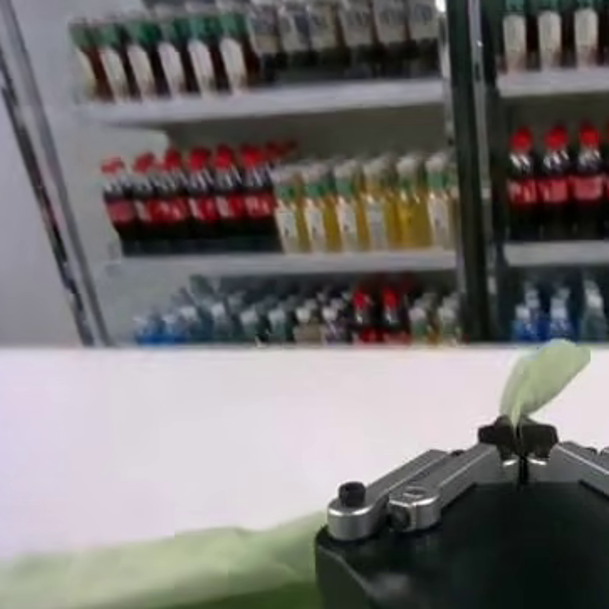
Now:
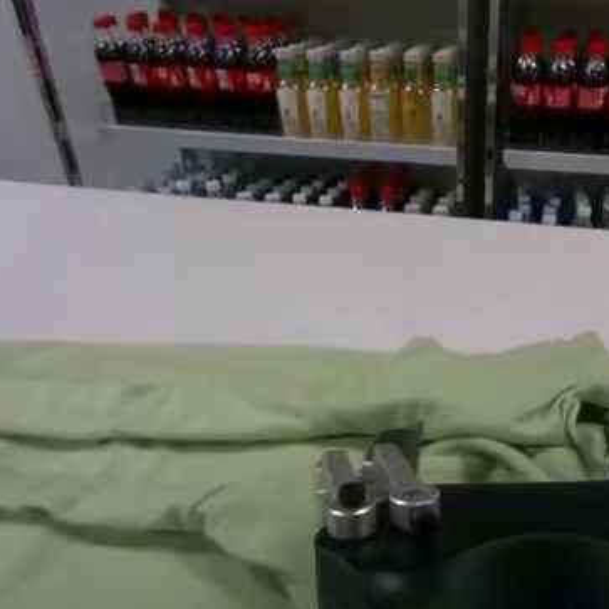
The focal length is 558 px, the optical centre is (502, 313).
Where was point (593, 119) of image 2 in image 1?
[592, 208]
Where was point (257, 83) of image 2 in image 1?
[256, 207]
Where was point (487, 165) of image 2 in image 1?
[488, 262]
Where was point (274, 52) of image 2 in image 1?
[271, 176]
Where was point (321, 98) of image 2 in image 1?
[318, 215]
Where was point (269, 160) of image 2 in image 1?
[273, 277]
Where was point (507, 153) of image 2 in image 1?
[508, 249]
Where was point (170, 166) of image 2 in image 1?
[177, 291]
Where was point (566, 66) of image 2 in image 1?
[559, 159]
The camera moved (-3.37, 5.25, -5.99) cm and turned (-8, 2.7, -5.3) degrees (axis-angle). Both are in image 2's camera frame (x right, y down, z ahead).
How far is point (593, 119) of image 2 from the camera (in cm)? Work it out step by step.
Same point in image 1: (592, 208)
Lens distortion: small
Corrected for the turn = (592, 208) rotated by (8, -2.7, 5.3) degrees = (581, 134)
Parallax in y = 134 - 119 = 15 px
Pixels from centre = 134 - 313 = -179 px
Depth = (focal length * move down - pixels from centre * move ahead) / parallax = (558 * 5.25 - (-179) * (-5.99)) / 15 = (2929.5 - 1072.21) / 15 = 1857.29 / 15 = 123.8 cm
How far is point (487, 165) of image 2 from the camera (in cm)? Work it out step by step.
Same point in image 1: (488, 262)
Lens distortion: small
Corrected for the turn = (488, 262) rotated by (8, -2.7, 5.3) degrees = (470, 179)
Parallax in x = 470 - 487 = -17 px
Pixels from centre = 470 - 502 = -32 px
Depth = (focal length * move right - pixels from centre * move ahead) / parallax = (558 * (-3.37) - (-32) * (-5.99)) / (-17) = (-1880.46 - 191.68) / (-17) = -2072.14 / (-17) = 121.9 cm
